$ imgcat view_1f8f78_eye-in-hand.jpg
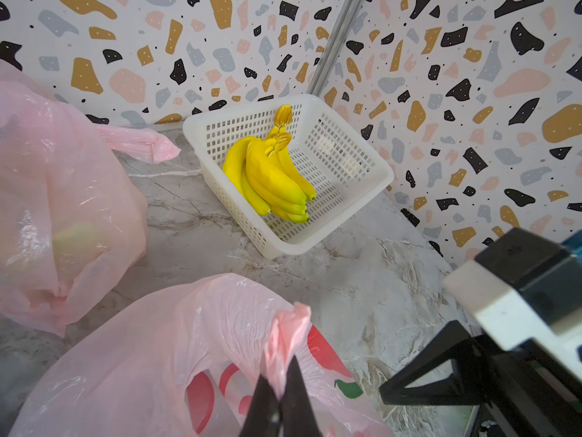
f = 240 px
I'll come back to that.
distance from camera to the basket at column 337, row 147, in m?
~0.566 meters
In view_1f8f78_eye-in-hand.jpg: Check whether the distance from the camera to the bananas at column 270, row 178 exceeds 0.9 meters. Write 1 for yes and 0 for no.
0
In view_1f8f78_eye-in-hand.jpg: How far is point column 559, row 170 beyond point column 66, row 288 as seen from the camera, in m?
~0.252 meters
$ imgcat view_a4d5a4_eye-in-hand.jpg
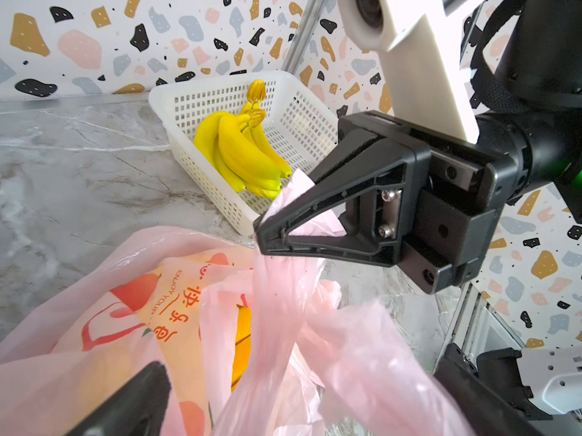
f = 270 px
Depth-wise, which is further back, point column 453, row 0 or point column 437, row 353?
point column 437, row 353
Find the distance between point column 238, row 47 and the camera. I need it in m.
~0.628 meters
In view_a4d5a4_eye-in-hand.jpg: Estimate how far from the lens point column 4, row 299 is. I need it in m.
~0.287 meters
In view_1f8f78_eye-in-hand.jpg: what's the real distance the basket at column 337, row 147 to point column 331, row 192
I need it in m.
~0.098 meters
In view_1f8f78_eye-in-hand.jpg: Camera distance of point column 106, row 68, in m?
~0.385 meters
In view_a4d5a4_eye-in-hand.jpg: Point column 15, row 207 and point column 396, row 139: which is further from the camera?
point column 15, row 207
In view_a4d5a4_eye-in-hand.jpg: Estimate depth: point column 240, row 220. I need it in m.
~0.402 meters
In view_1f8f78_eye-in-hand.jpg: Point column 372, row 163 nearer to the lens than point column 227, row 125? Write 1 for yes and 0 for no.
0
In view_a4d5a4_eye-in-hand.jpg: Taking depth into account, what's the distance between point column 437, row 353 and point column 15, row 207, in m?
~0.691 meters
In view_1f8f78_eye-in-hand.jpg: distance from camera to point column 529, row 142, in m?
~0.489 meters
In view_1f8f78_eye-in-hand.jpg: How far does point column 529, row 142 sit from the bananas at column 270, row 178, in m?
~0.505 meters
